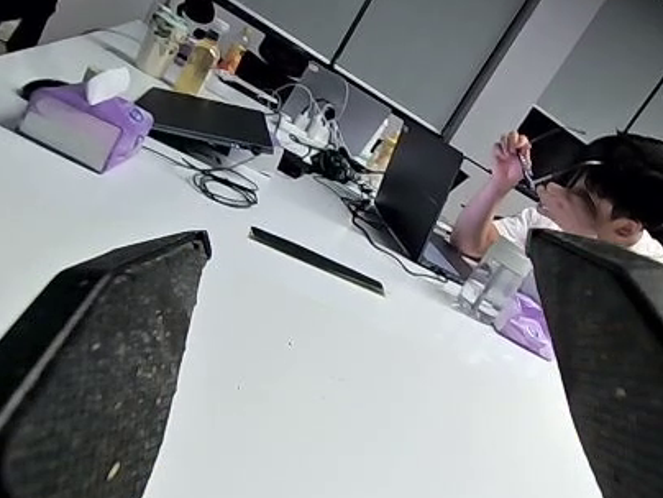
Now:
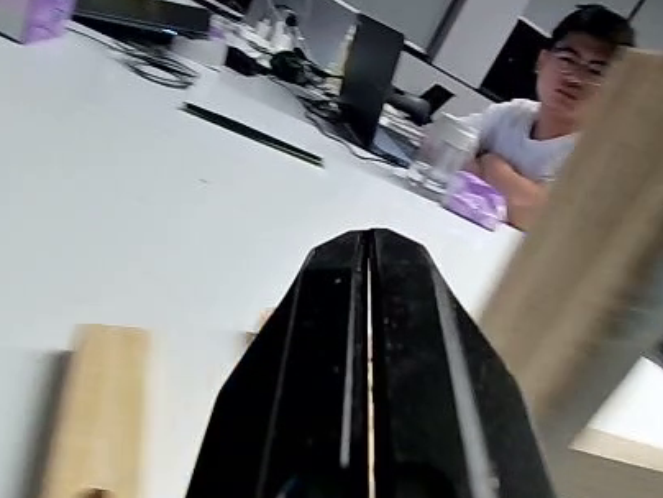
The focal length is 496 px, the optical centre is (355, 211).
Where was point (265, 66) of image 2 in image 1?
[307, 163]
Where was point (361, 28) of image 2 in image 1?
[408, 132]
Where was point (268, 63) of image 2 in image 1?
[309, 159]
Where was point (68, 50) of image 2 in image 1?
[138, 172]
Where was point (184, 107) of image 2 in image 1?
[250, 233]
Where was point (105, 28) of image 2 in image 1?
[171, 140]
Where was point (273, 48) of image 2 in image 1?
[310, 139]
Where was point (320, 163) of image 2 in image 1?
[381, 291]
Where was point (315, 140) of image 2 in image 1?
[369, 256]
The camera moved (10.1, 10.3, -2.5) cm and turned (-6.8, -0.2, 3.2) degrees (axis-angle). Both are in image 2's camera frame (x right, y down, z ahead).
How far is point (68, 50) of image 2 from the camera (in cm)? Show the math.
In image 1: (138, 172)
Lens distortion: small
With the camera's turn undone = (138, 172) rotated by (6.8, 0.2, -3.2) degrees = (133, 124)
Disparity in y = 124 - 50 = 74 px
Pixels from centre = 124 - 211 = -87 px
Depth = (focal length * move down - pixels from centre * move ahead) / disparity = (496 * 10.3 - (-87) * (-2.5)) / 74 = (5108.8 - 217.5) / 74 = 4891.3 / 74 = 66.1 cm
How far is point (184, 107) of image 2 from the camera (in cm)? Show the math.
In image 1: (250, 233)
Lens distortion: small
With the camera's turn undone = (250, 233) rotated by (6.8, 0.2, -3.2) degrees = (251, 180)
Disparity in y = 180 - 107 = 73 px
Pixels from centre = 180 - 211 = -31 px
Depth = (focal length * move down - pixels from centre * move ahead) / disparity = (496 * 10.3 - (-31) * (-2.5)) / 73 = (5108.8 - 77.5) / 73 = 5031.3 / 73 = 68.9 cm
